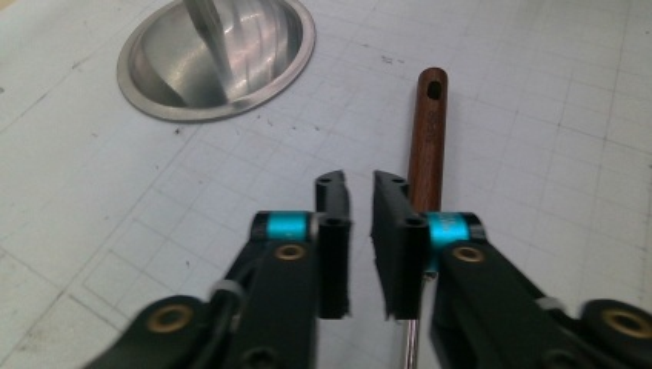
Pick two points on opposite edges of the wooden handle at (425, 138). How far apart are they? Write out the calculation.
Physical span ≈ 1.6 cm
Endpoints: (413, 138), (444, 140)
Span in the image = √((444 - 413)² + (140 - 138)²) = 31 px
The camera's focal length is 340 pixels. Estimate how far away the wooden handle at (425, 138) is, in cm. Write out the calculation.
Depth = focal length · physical span / span in the image = 340 · 1.6 / 31 = 17.5 cm
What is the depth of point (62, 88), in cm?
24.1
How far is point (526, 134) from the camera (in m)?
0.190
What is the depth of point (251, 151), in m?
0.199
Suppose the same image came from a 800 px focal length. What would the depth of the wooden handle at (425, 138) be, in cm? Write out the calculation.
Depth = focal length · physical span / span in the image = 800 · 1.6 / 31 = 41.3 cm
